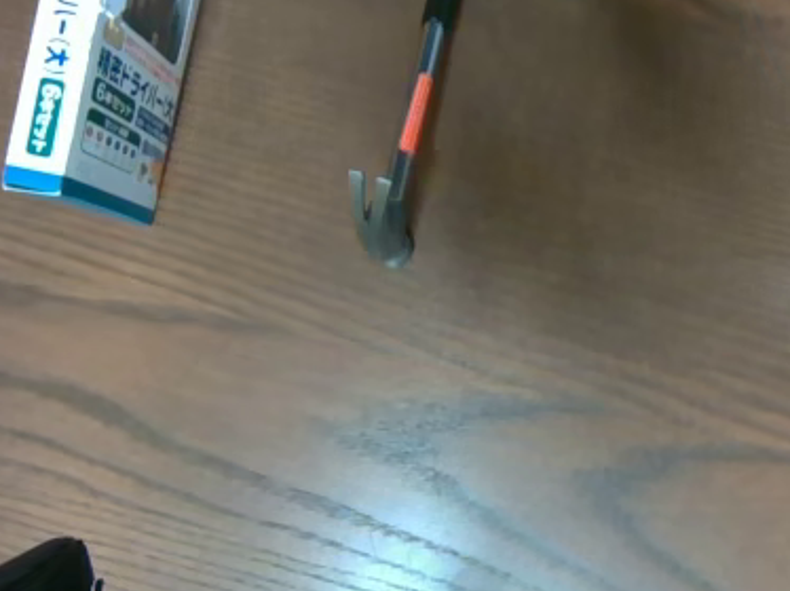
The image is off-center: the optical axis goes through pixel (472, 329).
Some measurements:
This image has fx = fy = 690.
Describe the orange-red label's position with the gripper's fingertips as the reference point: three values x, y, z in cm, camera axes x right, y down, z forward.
(-2.4, -11.2, 18.2)
